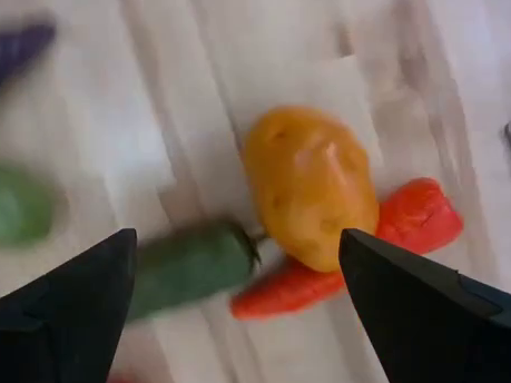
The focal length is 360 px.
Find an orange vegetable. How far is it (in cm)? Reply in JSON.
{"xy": [305, 157], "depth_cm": 18.0}
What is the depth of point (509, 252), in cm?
23.9
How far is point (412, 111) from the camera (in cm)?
23.1
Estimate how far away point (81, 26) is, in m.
0.221
